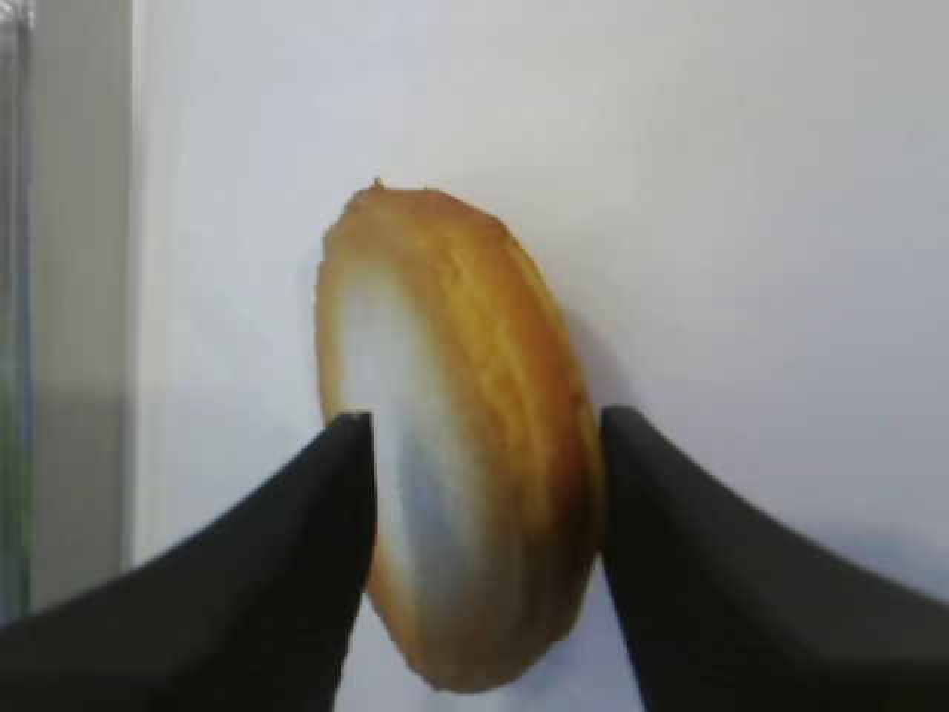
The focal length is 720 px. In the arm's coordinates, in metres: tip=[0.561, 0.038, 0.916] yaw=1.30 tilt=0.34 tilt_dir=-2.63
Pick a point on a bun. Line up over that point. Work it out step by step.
Bun: pixel (442, 340)
Spot straight below the gripper: (484, 486)
Gap right in the picture ≈ -0.009 m
Gap up in the picture ≈ 0.024 m
Picture right, in the arm's axes = (cos(yaw), sin(yaw)) = (cos(1.30), sin(1.30)) = (0.267, 0.964)
Picture up, in the arm's axes = (-sin(yaw), cos(yaw)) = (-0.964, 0.267)
Move = gap right × picture right + gap up × picture up = -0.009 × (0.267, 0.964) + 0.024 × (-0.964, 0.267) = (-0.026, -0.002) m
Goal = tip + move = (0.561, 0.038) + (-0.026, -0.002) = (0.535, 0.036) m
Length of the move = √((-0.026)² + (-0.002)²) = 0.026 m
Lined up before the move (within 0.02 m)? 0.026 ≥ 0.02, so no
